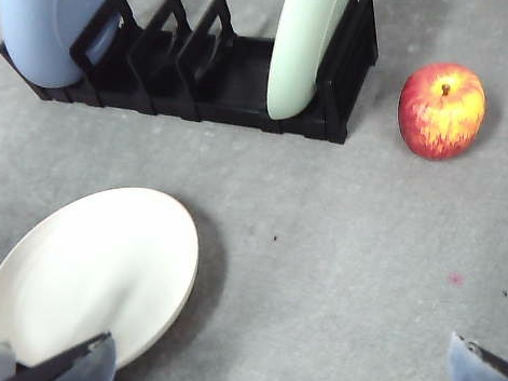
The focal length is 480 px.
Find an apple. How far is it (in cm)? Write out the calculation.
Pixel: (441, 108)
Edges: (441, 63), (441, 158)
Span in the image = 158 - 63 = 95 px
Actual span ≈ 7.7 cm
Depth = focal length × actual span / span in the image = 480 × 7.7 / 95 = 38.9 cm
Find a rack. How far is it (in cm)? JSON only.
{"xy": [200, 75], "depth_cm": 52.2}
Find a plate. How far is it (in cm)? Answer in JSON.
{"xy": [106, 264], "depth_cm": 46.1}
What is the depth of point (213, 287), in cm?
43.0
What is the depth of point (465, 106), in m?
0.385
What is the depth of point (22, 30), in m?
0.450
